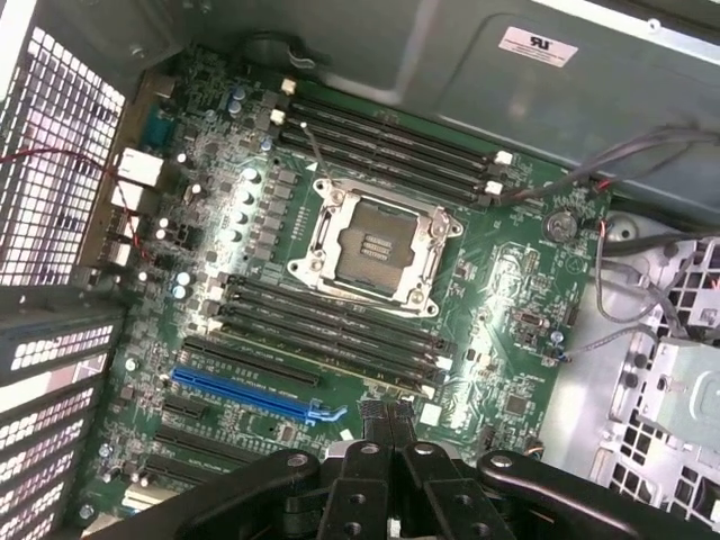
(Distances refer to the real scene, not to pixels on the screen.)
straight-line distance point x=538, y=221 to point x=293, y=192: 16cm
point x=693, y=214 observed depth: 31cm
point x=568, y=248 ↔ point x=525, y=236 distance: 3cm
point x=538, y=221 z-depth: 30cm
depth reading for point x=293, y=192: 29cm
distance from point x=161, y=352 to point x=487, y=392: 22cm
